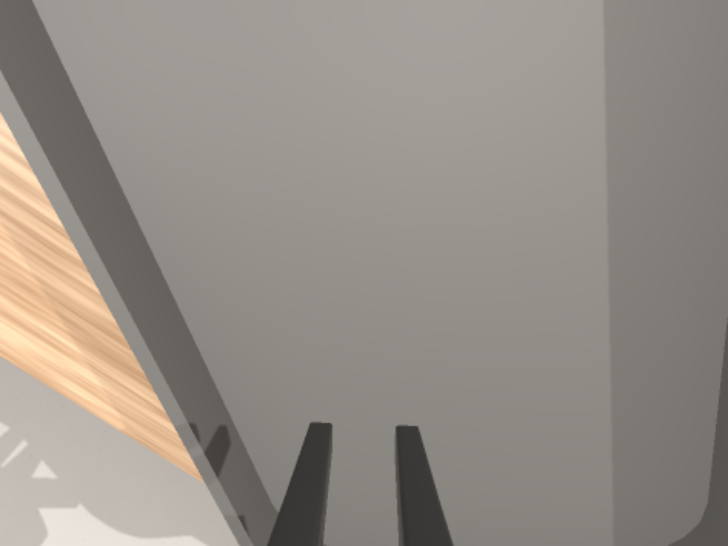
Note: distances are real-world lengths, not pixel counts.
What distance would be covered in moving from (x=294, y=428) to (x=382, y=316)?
2.70 inches

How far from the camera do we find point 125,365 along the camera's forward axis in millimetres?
216

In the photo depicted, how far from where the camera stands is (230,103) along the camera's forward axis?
0.150 meters

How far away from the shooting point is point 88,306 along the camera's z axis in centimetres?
20.3

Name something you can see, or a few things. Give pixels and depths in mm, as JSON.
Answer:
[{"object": "tray", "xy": [447, 242], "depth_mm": 162}]

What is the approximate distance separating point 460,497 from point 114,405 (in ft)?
0.500

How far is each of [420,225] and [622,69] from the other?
0.064m

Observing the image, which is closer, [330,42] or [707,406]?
[330,42]

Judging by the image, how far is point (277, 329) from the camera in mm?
190

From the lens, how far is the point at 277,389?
0.674ft

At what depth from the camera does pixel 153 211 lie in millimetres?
173

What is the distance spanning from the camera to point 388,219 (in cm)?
16.1

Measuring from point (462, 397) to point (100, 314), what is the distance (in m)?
0.140

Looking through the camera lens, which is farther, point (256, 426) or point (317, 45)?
point (256, 426)

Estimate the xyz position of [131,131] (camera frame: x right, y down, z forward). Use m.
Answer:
(-0.070, -0.042, 0.159)

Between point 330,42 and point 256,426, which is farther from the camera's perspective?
point 256,426

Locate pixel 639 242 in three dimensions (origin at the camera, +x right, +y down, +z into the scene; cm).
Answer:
(7.7, -0.9, 15.3)

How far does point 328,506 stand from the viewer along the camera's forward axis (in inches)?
9.37
